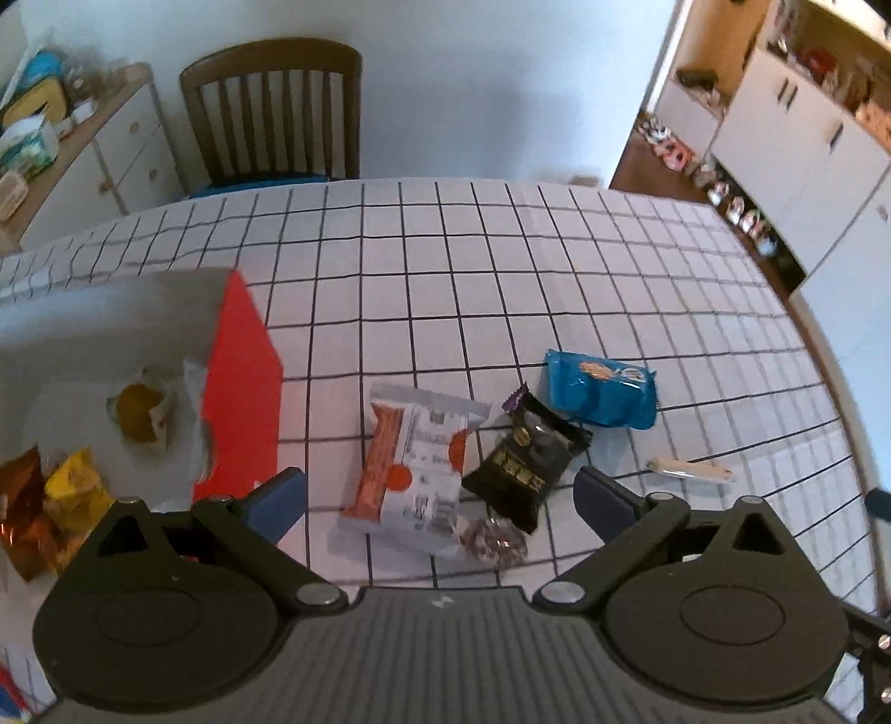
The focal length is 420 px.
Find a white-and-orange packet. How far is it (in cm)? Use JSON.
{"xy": [415, 468], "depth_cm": 23.3}
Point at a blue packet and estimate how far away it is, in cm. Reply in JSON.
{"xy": [599, 390], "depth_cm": 25.8}
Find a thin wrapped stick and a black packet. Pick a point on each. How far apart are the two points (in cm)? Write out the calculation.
Thin wrapped stick: pixel (691, 471), depth ≈ 26.3 cm
Black packet: pixel (527, 463), depth ≈ 24.1 cm
Difference across the image ≈ 13.7 cm
Depth difference = 26.3 - 24.1 = 2.2 cm
Distance = √(difference across the image² + depth difference²) = √(13.7² + 2.2²) = 13.9 cm
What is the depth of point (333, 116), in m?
0.776
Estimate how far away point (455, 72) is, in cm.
80.6
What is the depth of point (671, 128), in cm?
205.8
